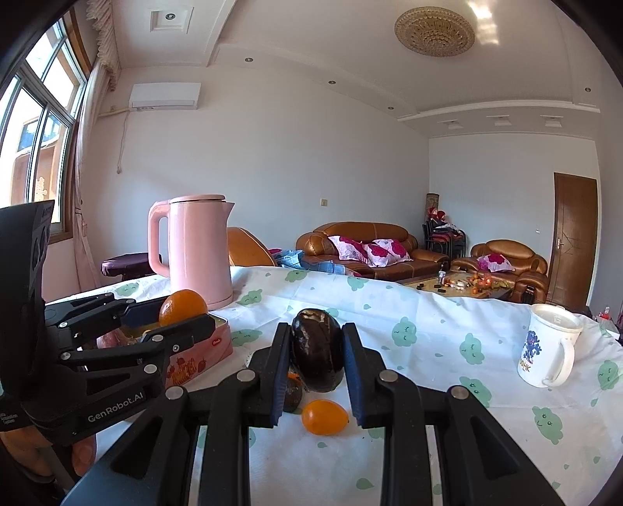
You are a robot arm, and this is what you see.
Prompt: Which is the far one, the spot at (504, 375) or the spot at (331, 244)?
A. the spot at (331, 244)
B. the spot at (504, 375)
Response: A.

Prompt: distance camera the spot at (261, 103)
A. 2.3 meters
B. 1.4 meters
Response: A.

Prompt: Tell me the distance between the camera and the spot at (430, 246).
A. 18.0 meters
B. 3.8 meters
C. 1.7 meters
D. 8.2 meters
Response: B.

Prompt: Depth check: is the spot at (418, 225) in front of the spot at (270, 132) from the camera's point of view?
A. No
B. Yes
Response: A.

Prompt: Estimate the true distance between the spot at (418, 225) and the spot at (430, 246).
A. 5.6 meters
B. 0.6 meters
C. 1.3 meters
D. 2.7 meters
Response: B.

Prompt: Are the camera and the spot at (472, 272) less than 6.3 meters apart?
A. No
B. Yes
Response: B.

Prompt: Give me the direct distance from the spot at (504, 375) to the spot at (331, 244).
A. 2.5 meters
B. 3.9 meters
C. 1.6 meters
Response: A.

